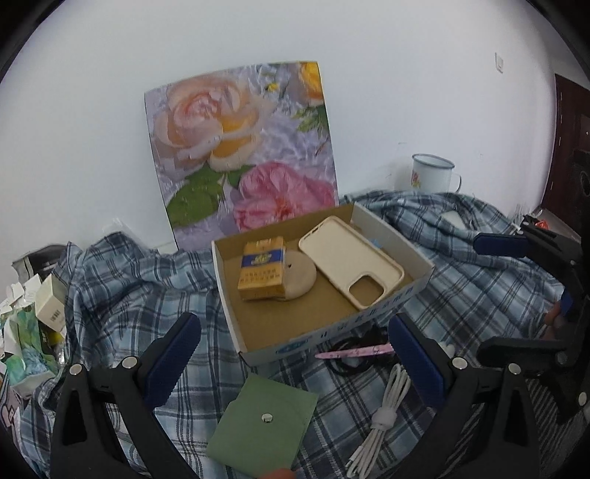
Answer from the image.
the spot at pixel (x=265, y=292)-the green pouch at (x=264, y=424) closer to camera: The green pouch at (x=264, y=424)
lens-to-plaid cloth at (x=148, y=287) distance: 27.5 centimetres
proximity winner the spot at pixel (x=192, y=290) vs the enamel mug at (x=430, y=173): The spot at pixel (x=192, y=290)
the pink clip at (x=354, y=353) vs the floral canvas at (x=243, y=147) closest: The pink clip
the yellow pack at (x=263, y=267) depth from viewpoint: 25.9 centimetres
the pink clip at (x=354, y=353) to the enamel mug at (x=430, y=173) dist: 40.6 centimetres
the cream phone case at (x=350, y=260) depth value: 28.6 centimetres
the shallow cardboard box at (x=384, y=306) z distance from camera: 22.4 centimetres
